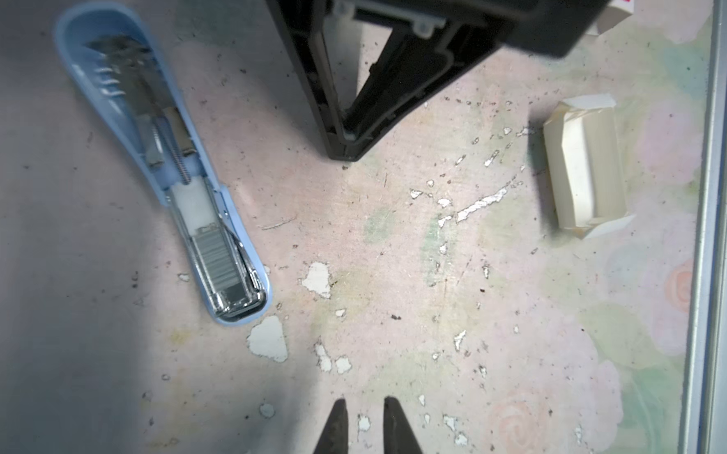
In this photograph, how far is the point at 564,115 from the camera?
14.4 centimetres

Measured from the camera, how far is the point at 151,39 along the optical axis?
0.421ft

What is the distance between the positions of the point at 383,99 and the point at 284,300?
0.303 feet

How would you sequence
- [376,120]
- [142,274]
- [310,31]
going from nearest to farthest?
[310,31] < [376,120] < [142,274]

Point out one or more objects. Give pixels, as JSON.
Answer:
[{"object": "sleeve", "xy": [619, 8]}]

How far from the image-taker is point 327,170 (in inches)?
5.44

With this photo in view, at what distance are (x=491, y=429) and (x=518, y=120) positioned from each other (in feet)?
0.52

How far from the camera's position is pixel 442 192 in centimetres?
14.6

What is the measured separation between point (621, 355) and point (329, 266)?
17.9cm

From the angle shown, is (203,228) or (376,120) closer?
(376,120)

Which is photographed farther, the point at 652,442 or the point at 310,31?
the point at 652,442

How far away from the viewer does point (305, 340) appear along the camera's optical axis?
0.432ft

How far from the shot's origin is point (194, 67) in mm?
132

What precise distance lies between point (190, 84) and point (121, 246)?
0.245 ft

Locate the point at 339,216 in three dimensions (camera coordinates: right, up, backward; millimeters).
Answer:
(-12, 4, -138)

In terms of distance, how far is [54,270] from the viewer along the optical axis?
11.8 cm

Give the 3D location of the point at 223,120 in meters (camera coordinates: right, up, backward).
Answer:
(-0.065, 0.046, -0.132)

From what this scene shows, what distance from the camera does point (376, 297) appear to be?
0.14m
